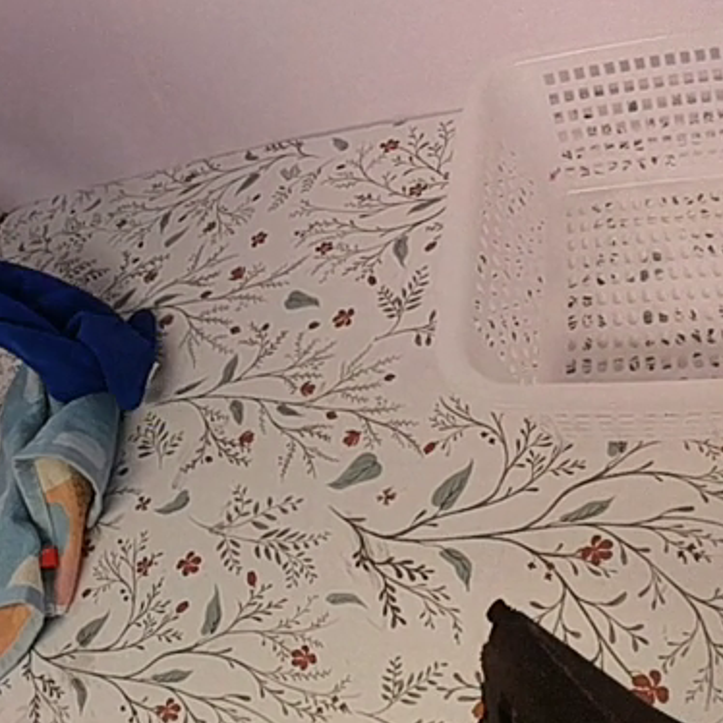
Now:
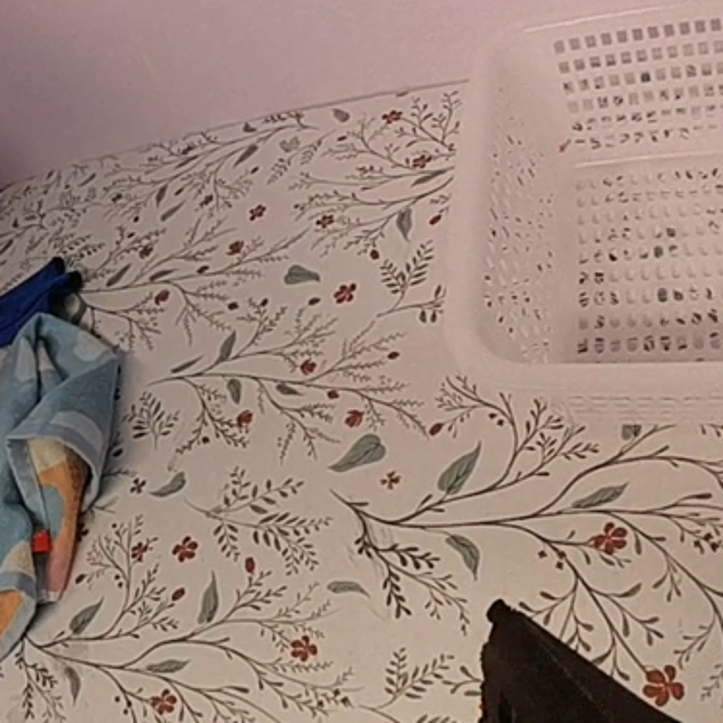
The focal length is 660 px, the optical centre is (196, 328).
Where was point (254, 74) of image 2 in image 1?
[255, 104]
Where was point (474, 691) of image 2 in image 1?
[467, 696]
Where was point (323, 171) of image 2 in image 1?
[323, 198]
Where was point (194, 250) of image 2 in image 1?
[197, 275]
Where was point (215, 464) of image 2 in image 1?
[218, 482]
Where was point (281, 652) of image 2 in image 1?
[281, 661]
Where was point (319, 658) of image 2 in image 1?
[318, 666]
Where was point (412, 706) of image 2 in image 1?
[408, 711]
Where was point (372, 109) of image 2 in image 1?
[370, 138]
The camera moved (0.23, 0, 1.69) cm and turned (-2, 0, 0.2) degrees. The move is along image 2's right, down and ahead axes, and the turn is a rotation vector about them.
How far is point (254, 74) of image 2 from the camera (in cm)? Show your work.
Same point in image 1: (255, 104)
Lens distortion: too large to triangulate
Depth by eye ≈ 60.6 cm
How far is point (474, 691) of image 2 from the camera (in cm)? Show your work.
Same point in image 1: (467, 696)
Lens distortion: too large to triangulate
Depth by eye ≈ 25.1 cm
